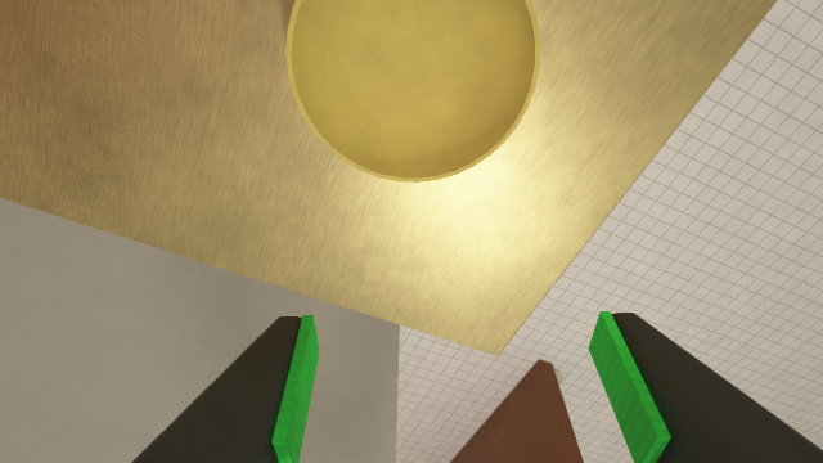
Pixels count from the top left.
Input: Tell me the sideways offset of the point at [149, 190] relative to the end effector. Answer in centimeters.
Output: left 20.6
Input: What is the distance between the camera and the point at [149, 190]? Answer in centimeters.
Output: 35.4
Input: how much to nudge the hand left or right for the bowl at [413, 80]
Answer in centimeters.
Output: left 0.7
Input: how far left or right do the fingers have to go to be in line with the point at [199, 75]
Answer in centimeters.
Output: left 14.7
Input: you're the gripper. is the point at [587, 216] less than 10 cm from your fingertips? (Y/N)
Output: N
